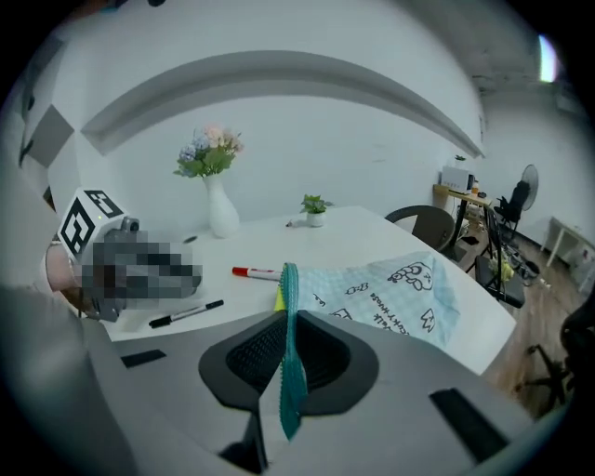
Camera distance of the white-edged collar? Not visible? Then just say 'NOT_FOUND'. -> NOT_FOUND
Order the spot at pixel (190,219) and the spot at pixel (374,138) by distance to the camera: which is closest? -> The spot at pixel (190,219).
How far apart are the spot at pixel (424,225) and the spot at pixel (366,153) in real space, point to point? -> Approx. 651 mm.
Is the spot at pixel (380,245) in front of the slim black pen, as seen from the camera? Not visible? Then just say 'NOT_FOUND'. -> No.
